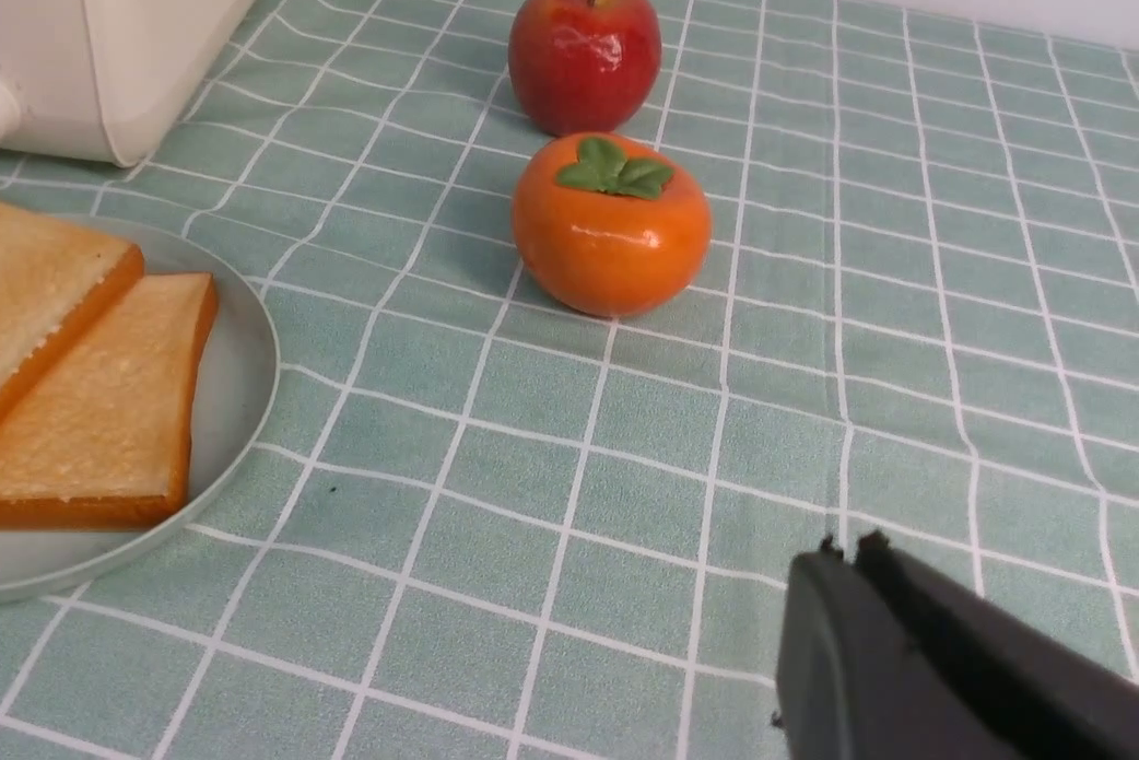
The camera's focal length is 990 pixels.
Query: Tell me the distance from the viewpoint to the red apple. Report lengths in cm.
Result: 49.1
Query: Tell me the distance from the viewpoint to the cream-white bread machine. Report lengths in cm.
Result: 41.8
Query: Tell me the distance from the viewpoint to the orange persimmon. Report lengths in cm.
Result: 39.6
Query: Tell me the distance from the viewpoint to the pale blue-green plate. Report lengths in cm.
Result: 38.6
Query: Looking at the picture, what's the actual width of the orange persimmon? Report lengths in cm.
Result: 8.4
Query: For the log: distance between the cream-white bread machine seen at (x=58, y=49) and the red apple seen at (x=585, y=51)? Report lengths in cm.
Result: 24.3
